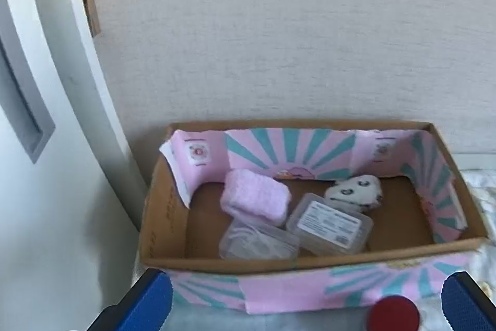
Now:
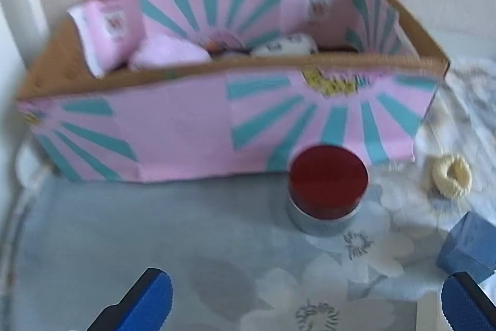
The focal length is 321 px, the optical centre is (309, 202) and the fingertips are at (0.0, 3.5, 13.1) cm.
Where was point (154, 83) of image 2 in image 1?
[277, 270]
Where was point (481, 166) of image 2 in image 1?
out of view
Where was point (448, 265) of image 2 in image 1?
out of view
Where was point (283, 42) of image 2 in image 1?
[354, 187]
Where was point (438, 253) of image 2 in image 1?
out of view
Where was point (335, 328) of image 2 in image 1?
out of view
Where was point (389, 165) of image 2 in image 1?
[432, 296]
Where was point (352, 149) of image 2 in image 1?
[408, 295]
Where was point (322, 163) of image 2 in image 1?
[390, 312]
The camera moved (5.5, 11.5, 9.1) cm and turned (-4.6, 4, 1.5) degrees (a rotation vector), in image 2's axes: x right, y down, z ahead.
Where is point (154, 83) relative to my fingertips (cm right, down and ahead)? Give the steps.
In image 1: (277, 270)
Lens distortion: too large to triangulate
Depth ≈ 17.8 cm
Right of the camera ≈ -10.0 cm
Down from the camera ≈ -7.6 cm
From the fingertips = (right, down, depth) - fingertips = (-10.0, -7.6, 17.8) - (0.0, 3.5, 13.1) = (-10.0, -11.1, 4.7) cm
Between the fingers? no
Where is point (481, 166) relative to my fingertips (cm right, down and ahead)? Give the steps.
In image 1: out of view, so can't triangulate
Depth ≈ 30.9 cm
Right of the camera ≈ 18.5 cm
Down from the camera ≈ -3.8 cm
From the fingertips = (right, down, depth) - fingertips = (18.5, -3.8, 30.9) - (0.0, 3.5, 13.1) = (18.5, -7.3, 17.8) cm
Between the fingers? no
